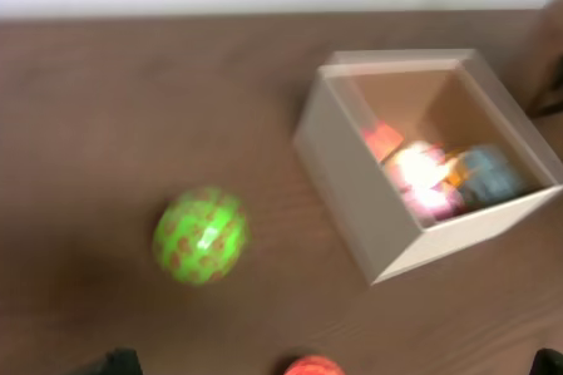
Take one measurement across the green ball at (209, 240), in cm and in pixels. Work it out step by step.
True size ~ 6.2 cm
Endpoints: (163, 216), (238, 256)
Size in pixels = sqrt((238 - 163)**2 + (256 - 216)**2) = 85 px
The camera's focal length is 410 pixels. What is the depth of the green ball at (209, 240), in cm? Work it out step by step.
Distance = focal length * true size / size in pixels = 410 * 6.2 / 85 = 29.9 cm
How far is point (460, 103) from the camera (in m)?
0.46
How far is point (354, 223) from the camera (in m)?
0.39
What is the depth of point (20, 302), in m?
0.29
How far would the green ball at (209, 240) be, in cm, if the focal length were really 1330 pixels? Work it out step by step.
Distance = focal length * true size / size in pixels = 1330 * 6.2 / 85 = 97.0 cm
